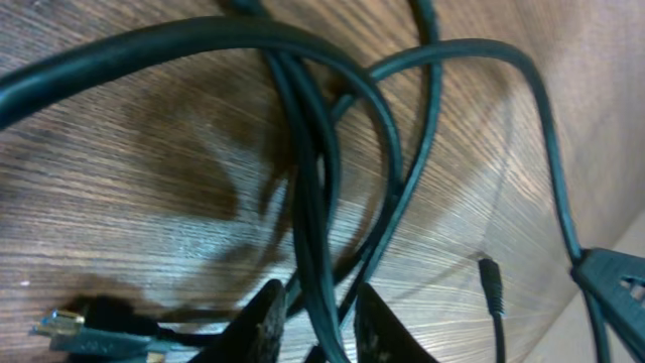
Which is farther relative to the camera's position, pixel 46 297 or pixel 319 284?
pixel 319 284

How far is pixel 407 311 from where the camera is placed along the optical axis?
0.213 metres

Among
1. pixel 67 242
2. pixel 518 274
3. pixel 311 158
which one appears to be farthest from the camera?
pixel 518 274

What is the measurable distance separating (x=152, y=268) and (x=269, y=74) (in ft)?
0.214

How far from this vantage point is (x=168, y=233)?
0.093m

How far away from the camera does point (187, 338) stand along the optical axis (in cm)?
11.2

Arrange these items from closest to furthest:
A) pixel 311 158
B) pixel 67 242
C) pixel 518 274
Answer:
pixel 67 242 < pixel 311 158 < pixel 518 274

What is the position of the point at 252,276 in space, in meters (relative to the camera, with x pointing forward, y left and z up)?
(0.119, 0.026, -0.034)

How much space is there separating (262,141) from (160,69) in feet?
0.107

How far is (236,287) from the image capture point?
0.117m

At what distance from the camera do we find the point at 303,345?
0.161 metres

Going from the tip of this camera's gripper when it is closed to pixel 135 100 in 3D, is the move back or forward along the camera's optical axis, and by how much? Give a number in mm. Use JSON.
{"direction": "back", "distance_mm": 23}

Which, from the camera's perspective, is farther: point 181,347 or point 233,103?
point 181,347

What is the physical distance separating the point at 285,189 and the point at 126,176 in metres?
0.046

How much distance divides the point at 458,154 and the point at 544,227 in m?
0.209

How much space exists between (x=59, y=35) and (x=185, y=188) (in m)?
0.042

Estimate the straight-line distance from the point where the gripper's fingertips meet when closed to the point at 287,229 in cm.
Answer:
3.1

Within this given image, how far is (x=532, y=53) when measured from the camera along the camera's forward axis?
0.155 meters

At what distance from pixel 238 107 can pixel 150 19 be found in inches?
1.08

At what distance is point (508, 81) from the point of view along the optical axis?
0.155 meters

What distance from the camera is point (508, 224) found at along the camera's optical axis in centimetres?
24.6

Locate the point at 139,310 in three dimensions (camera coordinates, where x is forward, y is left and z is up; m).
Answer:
(0.099, 0.056, -0.039)

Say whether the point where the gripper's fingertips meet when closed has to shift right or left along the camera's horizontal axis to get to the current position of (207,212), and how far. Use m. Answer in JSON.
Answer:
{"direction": "left", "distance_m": 0.033}

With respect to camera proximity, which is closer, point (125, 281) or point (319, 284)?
point (125, 281)

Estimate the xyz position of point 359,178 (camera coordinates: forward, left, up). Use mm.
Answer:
(127, -14, 1)

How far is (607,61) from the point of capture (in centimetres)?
20.8

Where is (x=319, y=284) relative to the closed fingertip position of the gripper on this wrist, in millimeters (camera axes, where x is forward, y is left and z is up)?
(20, 0, -2)
